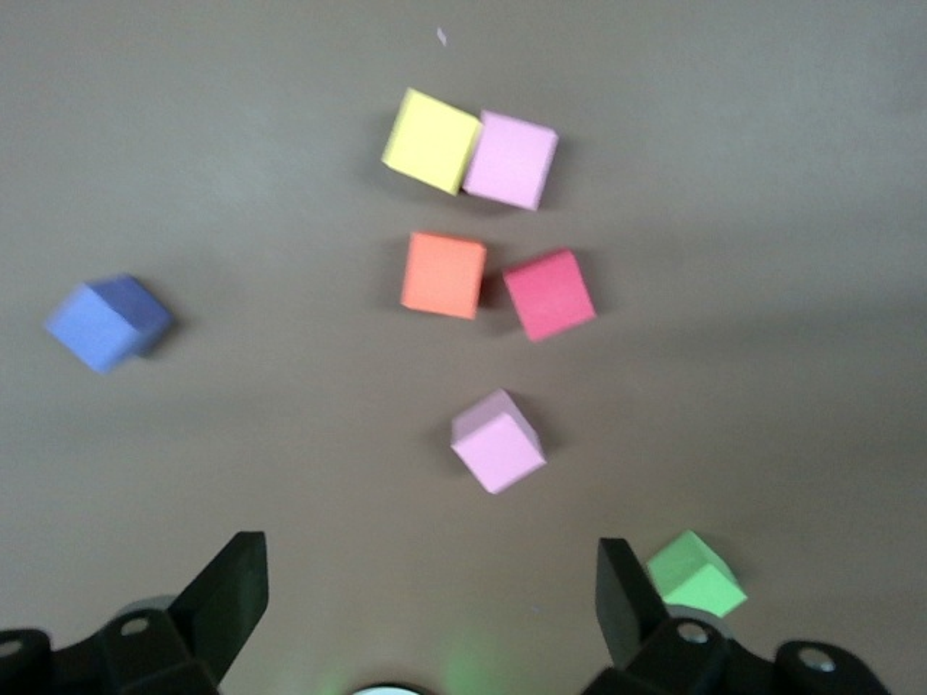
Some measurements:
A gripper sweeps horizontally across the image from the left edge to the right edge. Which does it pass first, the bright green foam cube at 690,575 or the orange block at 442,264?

The orange block.

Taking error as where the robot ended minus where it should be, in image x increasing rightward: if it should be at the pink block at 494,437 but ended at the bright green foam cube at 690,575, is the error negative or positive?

Positive.

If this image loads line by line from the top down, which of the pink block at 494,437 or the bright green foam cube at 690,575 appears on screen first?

The pink block.

